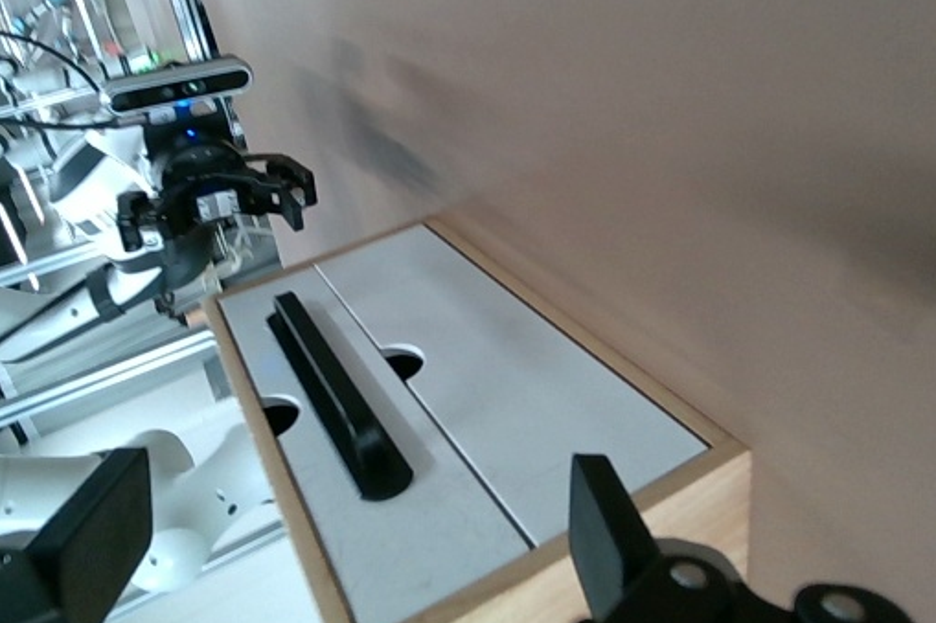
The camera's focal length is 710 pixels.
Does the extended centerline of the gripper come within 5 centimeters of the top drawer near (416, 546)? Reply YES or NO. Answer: NO.
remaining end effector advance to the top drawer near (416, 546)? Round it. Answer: Approximately 13 centimeters.
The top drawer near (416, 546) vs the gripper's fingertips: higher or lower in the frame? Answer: Lower.
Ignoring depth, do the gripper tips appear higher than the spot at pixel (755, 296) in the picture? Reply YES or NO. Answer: NO.
